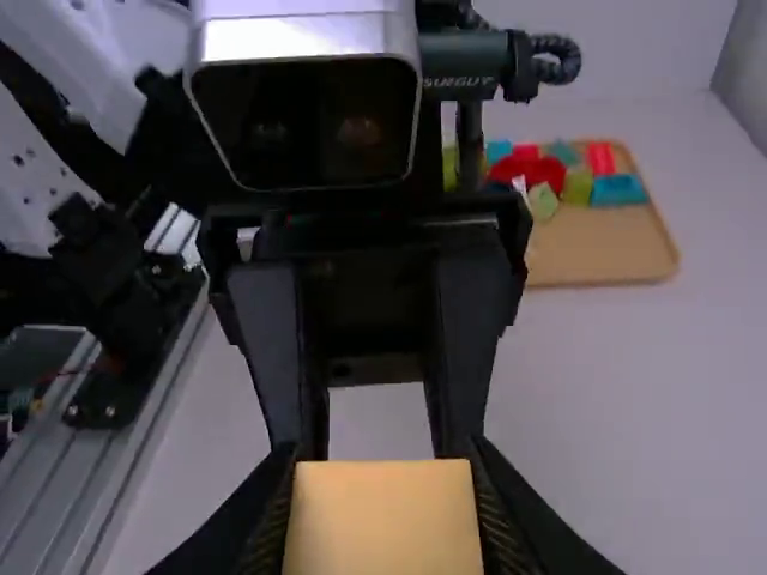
From the end effector fingertips to the block at (384, 521) it is 1.3 cm.
